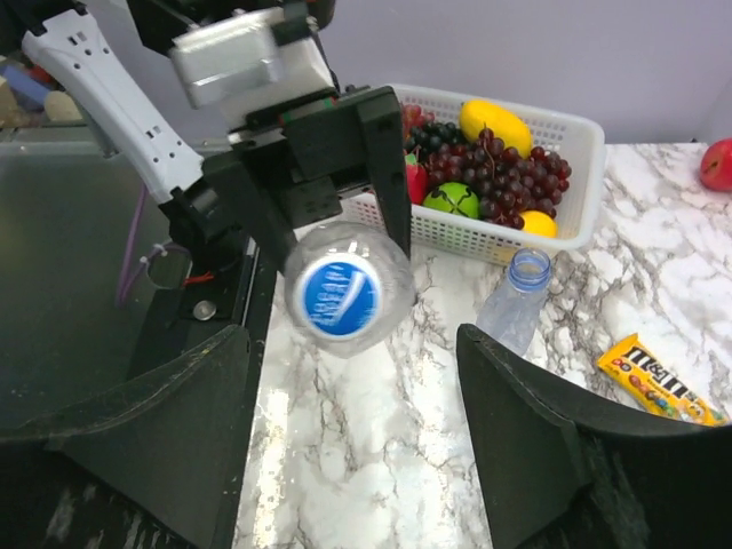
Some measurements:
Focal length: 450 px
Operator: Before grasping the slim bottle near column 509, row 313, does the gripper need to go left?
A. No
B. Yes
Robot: A.
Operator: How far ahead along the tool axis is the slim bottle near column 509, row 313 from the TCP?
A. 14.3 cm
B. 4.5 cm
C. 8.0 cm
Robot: A.
